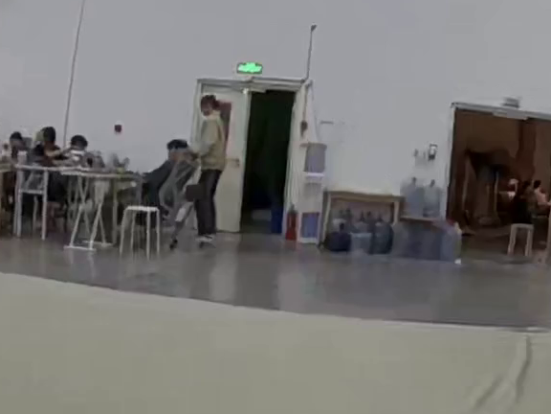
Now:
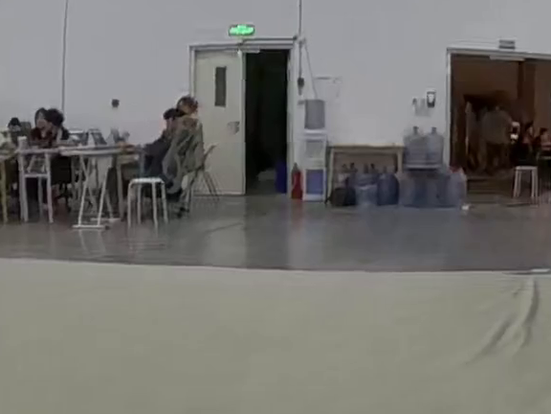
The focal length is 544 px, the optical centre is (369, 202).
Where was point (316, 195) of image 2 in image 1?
[310, 238]
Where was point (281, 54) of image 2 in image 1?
[287, 95]
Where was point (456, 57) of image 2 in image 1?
[460, 111]
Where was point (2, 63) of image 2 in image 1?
[9, 76]
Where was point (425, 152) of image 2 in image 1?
[422, 204]
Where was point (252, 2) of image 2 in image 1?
[261, 41]
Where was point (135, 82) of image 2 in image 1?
[138, 111]
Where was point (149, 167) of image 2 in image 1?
[146, 195]
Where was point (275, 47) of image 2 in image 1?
[281, 88]
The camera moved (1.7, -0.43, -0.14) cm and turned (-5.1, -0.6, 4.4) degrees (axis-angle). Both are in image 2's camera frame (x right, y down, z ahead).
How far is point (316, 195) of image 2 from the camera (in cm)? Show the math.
Same point in image 1: (310, 238)
Lens distortion: small
Without the rotation = (310, 238) rotated by (5.1, 0.6, -4.4) degrees = (317, 194)
Parallax in x = 317 − 316 = 1 px, too small to triangulate
Depth by eye ≈ 719.8 cm
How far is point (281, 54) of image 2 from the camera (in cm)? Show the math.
Same point in image 1: (287, 95)
Lens distortion: small
Without the rotation = (287, 95) rotated by (5.1, 0.6, -4.4) degrees = (281, 51)
Parallax in y = 51 − 54 = -3 px, too small to triangulate
Depth by eye ≈ 735.0 cm
